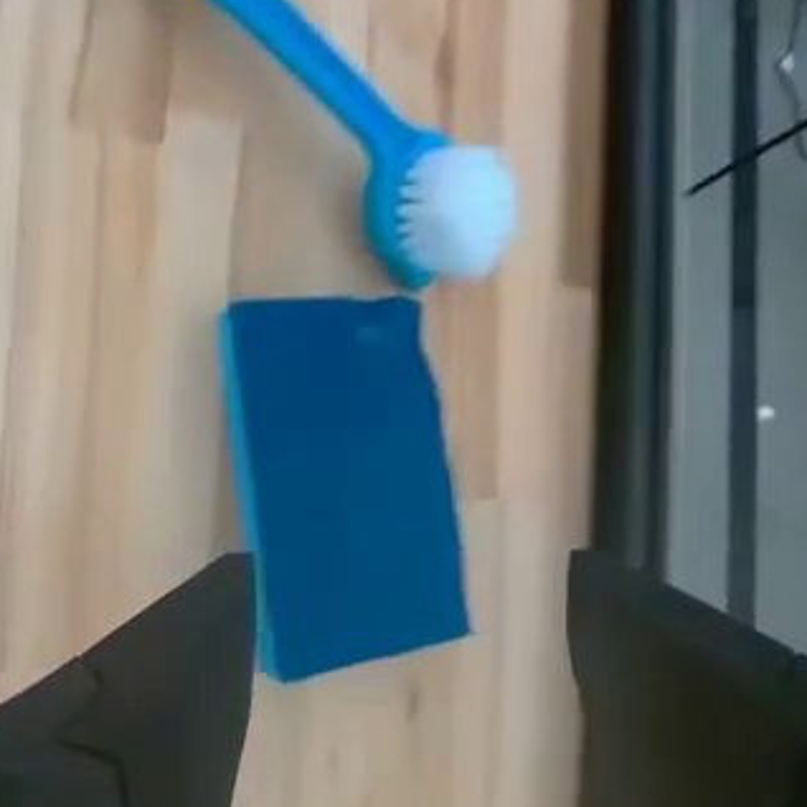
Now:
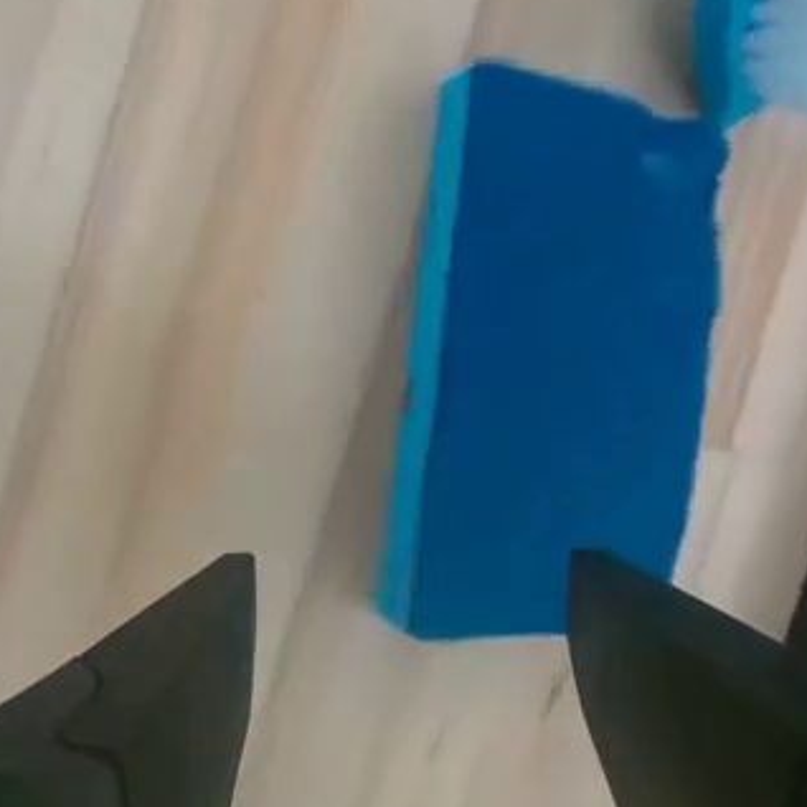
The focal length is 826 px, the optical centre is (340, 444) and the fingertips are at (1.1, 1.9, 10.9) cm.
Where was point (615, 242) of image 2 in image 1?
[354, 388]
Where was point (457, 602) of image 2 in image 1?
[309, 649]
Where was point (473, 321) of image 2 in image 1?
[271, 466]
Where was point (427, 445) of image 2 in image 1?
[262, 551]
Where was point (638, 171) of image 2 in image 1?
[358, 340]
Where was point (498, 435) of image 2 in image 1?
[309, 532]
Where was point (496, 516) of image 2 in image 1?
[322, 584]
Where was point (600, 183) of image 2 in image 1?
[333, 355]
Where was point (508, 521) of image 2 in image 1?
[332, 586]
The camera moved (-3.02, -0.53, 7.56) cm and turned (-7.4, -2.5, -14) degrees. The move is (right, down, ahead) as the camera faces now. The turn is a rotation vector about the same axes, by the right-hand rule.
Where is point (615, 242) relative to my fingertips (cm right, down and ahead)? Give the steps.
Match in image 1: (354, 388)
Lens distortion: small
With the camera's turn undone = (354, 388) rotated by (7.4, 2.5, 14) degrees = (417, 290)
Parallax in x = 417 - 615 = -198 px
Pixels from centre = 417 - 340 = 77 px
Depth = (focal length * move right - pixels from centre * move ahead) / parallax = (826 * (-3.02) - 77 * 7.56) / (-198) = (-2494.52 - 582.12) / (-198) = -3076.64 / (-198) = 15.5 cm
Right of the camera = (x - centre x) * depth / focal length = (615 - 340) * 15.5 / 826 = 5.2 cm
Down from the camera = (y - centre y) * depth / focal length = (242 - 444) * 15.5 / 826 = -3.8 cm
From the fingertips = (right, down, depth) - fingertips = (5.2, -3.8, 15.5) - (1.1, 1.9, 10.9) = (4.1, -5.7, 4.6) cm
Would the fingertips close on that exact spot? no
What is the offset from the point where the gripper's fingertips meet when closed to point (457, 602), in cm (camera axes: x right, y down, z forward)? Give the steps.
Match in image 1: (309, 649)
Lens distortion: small
With the camera's turn undone = (309, 649) rotated by (7.4, 2.5, 14) degrees = (310, 531)
Parallax in x = 310 - 457 = -147 px
Pixels from centre = 310 - 340 = -30 px
Depth = (focal length * move right - pixels from centre * move ahead) / parallax = (826 * (-3.02) - (-30) * 7.56) / (-147) = (-2494.52 - (-226.8)) / (-147) = -2267.72 / (-147) = 15.4 cm
Right of the camera = (x - centre x) * depth / focal length = (457 - 340) * 15.4 / 826 = 2.2 cm
Down from the camera = (y - centre y) * depth / focal length = (602 - 444) * 15.4 / 826 = 2.9 cm
From the fingertips = (right, down, depth) - fingertips = (2.2, 2.9, 15.4) - (1.1, 1.9, 10.9) = (1.1, 1.0, 4.5) cm
Would the fingertips close on that exact spot? no
